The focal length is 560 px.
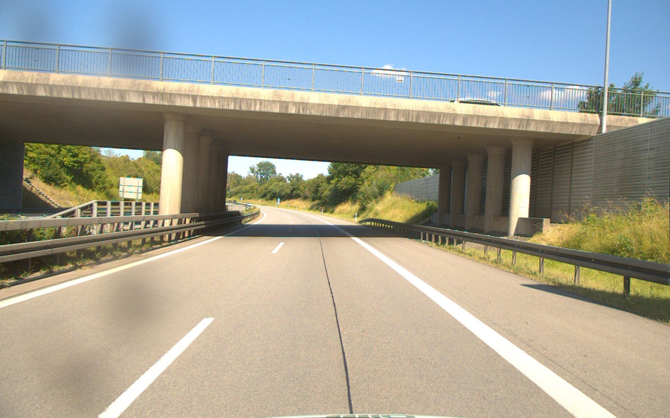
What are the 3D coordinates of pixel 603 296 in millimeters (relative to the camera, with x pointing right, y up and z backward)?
(4708, -1561, -10084)

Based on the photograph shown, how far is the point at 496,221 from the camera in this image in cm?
3006

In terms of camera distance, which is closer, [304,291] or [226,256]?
[304,291]

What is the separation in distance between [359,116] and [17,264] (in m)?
14.9

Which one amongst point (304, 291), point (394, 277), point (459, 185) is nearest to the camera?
point (304, 291)

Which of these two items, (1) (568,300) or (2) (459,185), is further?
(2) (459,185)

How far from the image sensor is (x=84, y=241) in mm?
14069

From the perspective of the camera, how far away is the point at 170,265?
49.8 feet

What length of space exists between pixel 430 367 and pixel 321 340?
5.23 ft

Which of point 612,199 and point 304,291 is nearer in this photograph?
point 304,291

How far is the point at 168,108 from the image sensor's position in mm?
24619

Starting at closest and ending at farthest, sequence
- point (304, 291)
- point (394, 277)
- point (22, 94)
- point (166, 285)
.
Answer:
point (304, 291) < point (166, 285) < point (394, 277) < point (22, 94)

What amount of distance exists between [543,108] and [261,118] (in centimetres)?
1256

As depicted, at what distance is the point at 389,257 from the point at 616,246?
273 inches

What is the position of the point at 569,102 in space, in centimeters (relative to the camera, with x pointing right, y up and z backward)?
(1017, 435, -2504)

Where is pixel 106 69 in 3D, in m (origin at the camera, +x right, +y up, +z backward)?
(-9.76, 5.41, -23.47)

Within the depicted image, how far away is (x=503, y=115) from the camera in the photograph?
24.4 m

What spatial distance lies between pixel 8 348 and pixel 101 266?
9051 mm

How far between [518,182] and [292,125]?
36.4ft

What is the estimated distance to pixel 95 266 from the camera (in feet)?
48.4

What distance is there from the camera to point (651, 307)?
8703 millimetres

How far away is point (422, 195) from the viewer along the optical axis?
59461 mm

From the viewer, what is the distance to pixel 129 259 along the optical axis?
17200 mm
